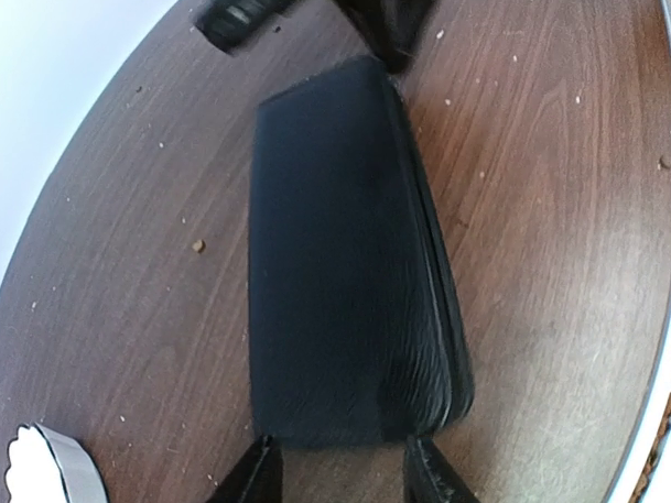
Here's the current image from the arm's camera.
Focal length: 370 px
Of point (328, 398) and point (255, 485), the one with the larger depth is point (328, 398).
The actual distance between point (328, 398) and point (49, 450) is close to 0.229 m.
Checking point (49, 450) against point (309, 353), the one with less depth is point (309, 353).
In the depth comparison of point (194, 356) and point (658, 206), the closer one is point (658, 206).
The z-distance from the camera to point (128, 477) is 0.207 m.
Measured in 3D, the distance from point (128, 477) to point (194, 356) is 0.115 m.
